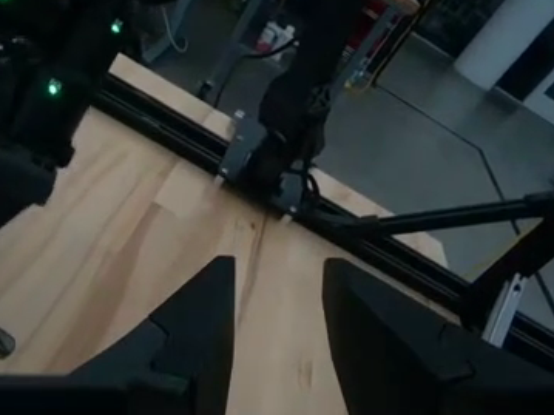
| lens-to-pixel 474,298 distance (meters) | 0.752 |
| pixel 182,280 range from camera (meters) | 0.518 |
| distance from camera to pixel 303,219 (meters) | 0.712 |
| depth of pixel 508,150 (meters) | 5.159 |
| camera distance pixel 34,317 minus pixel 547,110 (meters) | -5.522 |
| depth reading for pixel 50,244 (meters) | 0.457 |
